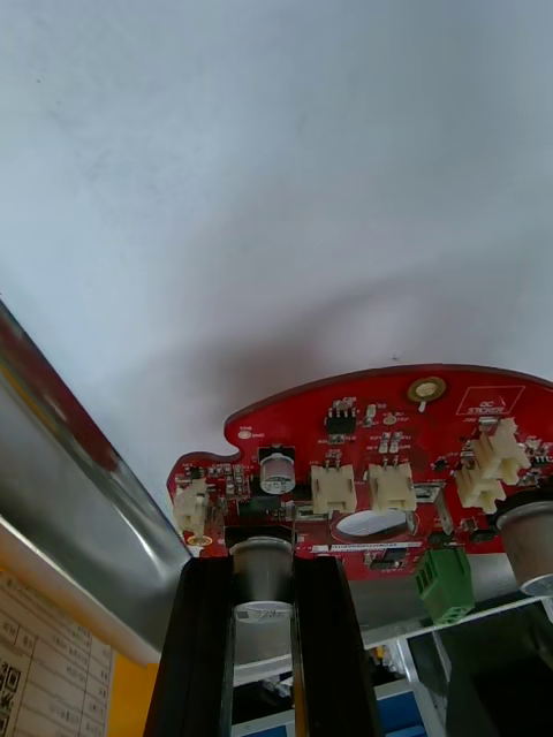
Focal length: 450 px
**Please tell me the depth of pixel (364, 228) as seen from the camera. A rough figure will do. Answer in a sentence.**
Pixel (364, 228) is at a depth of 0.10 metres.

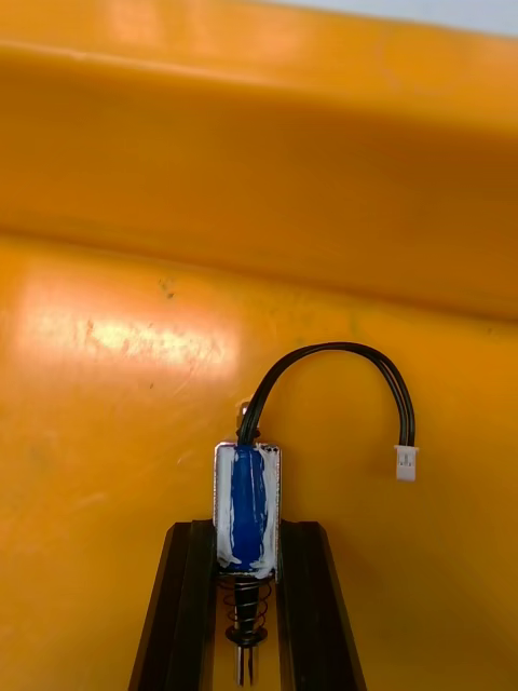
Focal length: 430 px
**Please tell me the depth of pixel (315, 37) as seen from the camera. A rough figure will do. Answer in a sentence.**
Pixel (315, 37) is at a depth of 0.06 metres.

